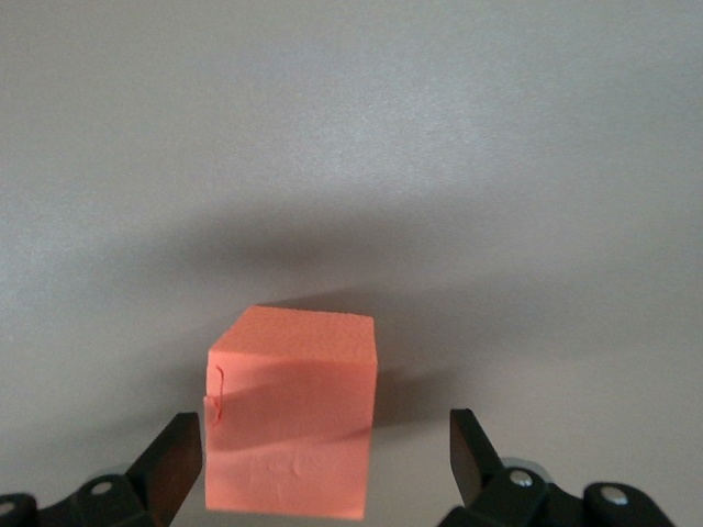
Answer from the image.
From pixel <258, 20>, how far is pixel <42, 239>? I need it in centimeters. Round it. 14 centimeters.
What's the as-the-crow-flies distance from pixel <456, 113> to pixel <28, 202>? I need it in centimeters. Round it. 19 centimeters.
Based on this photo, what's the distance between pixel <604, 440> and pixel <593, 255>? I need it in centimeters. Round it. 9 centimeters.
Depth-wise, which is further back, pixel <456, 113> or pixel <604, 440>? Pixel <604, 440>.
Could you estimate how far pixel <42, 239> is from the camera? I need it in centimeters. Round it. 19 centimeters.
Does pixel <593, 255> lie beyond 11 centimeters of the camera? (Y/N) Y.
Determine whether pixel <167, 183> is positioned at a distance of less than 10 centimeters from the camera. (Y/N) N.
